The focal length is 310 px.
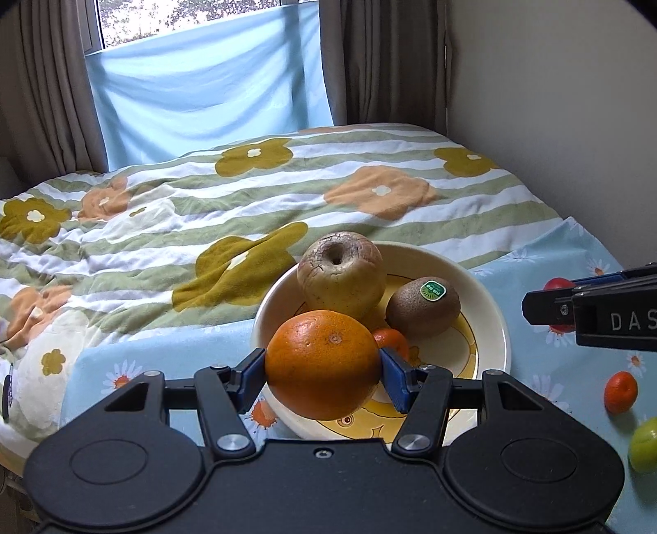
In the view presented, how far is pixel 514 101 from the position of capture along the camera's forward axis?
30.73 inches

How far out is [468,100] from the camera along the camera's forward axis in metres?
1.02

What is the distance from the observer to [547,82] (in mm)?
601

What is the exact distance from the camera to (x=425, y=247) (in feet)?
1.99

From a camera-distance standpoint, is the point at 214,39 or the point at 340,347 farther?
the point at 214,39

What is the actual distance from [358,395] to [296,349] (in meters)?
0.03

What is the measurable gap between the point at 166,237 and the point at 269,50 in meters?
1.01

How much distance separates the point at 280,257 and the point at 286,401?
464mm

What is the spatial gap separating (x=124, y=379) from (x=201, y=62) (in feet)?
4.51

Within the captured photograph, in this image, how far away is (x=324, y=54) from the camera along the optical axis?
1.03 m

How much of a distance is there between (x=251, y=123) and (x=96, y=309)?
1.11 meters

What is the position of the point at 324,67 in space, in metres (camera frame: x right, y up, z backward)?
(0.005, 0.945, -1.090)

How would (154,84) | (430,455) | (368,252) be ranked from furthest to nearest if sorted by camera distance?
1. (154,84)
2. (368,252)
3. (430,455)

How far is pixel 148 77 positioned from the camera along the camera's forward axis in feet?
3.20

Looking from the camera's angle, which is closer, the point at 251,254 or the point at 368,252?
the point at 368,252

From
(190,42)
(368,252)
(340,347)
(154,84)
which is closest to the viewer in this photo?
(340,347)

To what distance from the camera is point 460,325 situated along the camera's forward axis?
0.25m

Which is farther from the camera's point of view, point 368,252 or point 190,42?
point 190,42

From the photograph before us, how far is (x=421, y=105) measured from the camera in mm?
1216

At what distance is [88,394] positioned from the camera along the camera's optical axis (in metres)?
0.22

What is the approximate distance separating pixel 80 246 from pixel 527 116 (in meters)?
1.50

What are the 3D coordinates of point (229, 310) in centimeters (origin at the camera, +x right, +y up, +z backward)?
(-16.0, -4.4, -50.5)

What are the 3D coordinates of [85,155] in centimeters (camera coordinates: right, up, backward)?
(-112.4, 61.1, -102.2)
